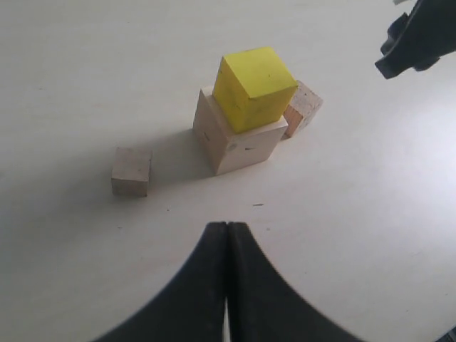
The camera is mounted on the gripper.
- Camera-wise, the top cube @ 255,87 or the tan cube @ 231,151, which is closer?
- The top cube is in front.
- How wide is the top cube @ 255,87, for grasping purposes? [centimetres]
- I'd say 8.1 centimetres.
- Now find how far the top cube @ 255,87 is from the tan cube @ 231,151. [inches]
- Best guess: 3.5 inches.
